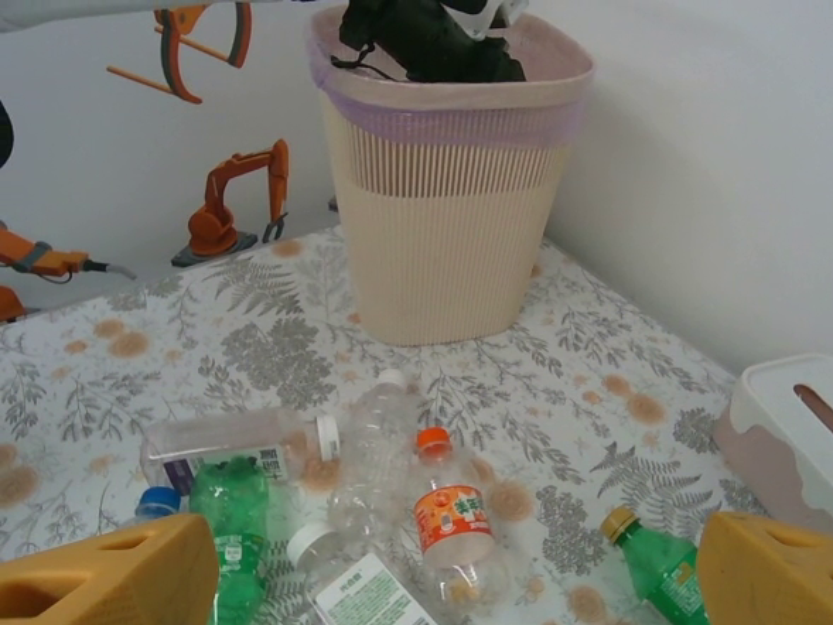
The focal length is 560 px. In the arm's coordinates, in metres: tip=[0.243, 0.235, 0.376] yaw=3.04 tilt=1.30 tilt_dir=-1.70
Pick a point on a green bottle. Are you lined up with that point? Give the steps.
Green bottle: at (661, 559)
Where the gripper would land if lowered vertically: below the image
Error right in the image ≈ 0.183 m
Error up in the image ≈ 0.153 m
Image right, in the arm's axes = (cos(yaw), sin(yaw)) = (cos(3.04), sin(3.04)) = (-0.995, 0.101)
Image up, in the arm's axes = (-sin(yaw), cos(yaw)) = (-0.101, -0.995)
Move = error right * image right + error up * image up = 0.183 * (-0.995, 0.101) + 0.153 * (-0.101, -0.995) = (-0.198, -0.134) m
Target = tip + move = (0.243, 0.235) + (-0.198, -0.134) = (0.045, 0.101) m
Length of the move = sqrt((-0.198)^2 + (-0.134)^2) = 0.239 m
Lined up (within 0.02 m)? 0.239 >= 0.02, so no
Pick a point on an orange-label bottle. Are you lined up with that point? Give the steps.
Orange-label bottle: at (447, 512)
Where the gripper would land if lowered vertically: below the image
Error right in the image ≈ 0.020 m
Error up in the image ≈ 0.183 m
Image right, in the arm's axes = (cos(yaw), sin(yaw)) = (cos(3.04), sin(3.04)) = (-0.995, 0.101)
Image up, in the arm's axes = (-sin(yaw), cos(yaw)) = (-0.101, -0.995)
Move = error right * image right + error up * image up = 0.020 * (-0.995, 0.101) + 0.183 * (-0.101, -0.995) = (-0.038, -0.180) m
Target = tip + move = (0.243, 0.235) + (-0.038, -0.180) = (0.205, 0.055) m
Length of the move = sqrt((-0.038)^2 + (-0.180)^2) = 0.184 m
Lined up (within 0.02 m)? 0.184 >= 0.02, so no
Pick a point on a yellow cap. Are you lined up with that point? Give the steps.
Yellow cap: at (620, 516)
Where the gripper would land if lowered vertically: below the image
Error right in the image ≈ 0.162 m
Error up in the image ≈ 0.193 m
Image right, in the arm's axes = (cos(yaw), sin(yaw)) = (cos(3.04), sin(3.04)) = (-0.995, 0.101)
Image up, in the arm's axes = (-sin(yaw), cos(yaw)) = (-0.101, -0.995)
Move = error right * image right + error up * image up = 0.162 * (-0.995, 0.101) + 0.193 * (-0.101, -0.995) = (-0.181, -0.176) m
Target = tip + move = (0.243, 0.235) + (-0.181, -0.176) = (0.062, 0.059) m
Length of the move = sqrt((-0.181)^2 + (-0.176)^2) = 0.252 m
Lined up (within 0.02 m)? 0.252 >= 0.02, so no
